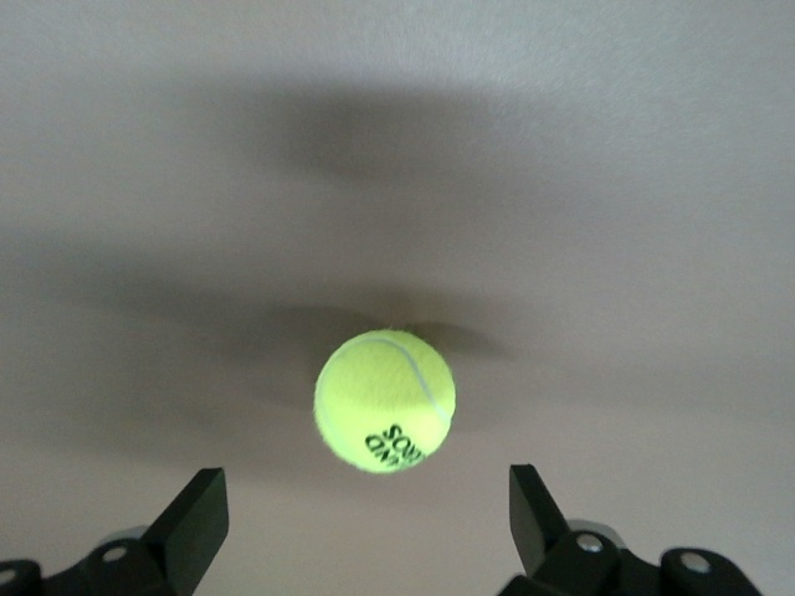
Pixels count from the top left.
From the hand camera's perspective, the yellow-green tennis ball at 385,391 is offset from the gripper centerline by 15 mm up.
Measured along the approach axis, the fingertips are short of the yellow-green tennis ball at 385,391 by 44 mm.
